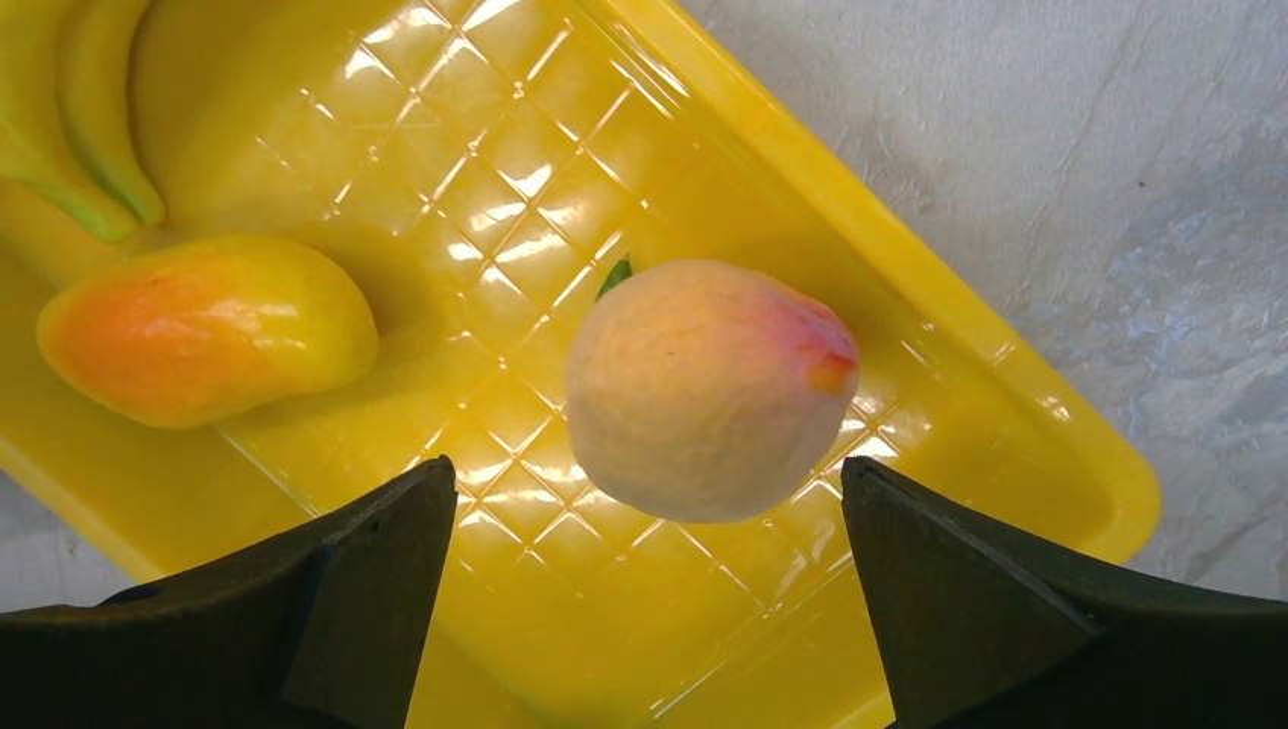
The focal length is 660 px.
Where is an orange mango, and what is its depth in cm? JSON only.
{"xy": [205, 325], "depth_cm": 20.0}
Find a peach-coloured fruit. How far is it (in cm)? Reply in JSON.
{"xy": [711, 388], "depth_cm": 15.4}
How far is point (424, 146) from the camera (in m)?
0.227
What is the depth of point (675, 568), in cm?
25.3
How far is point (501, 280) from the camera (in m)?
0.235
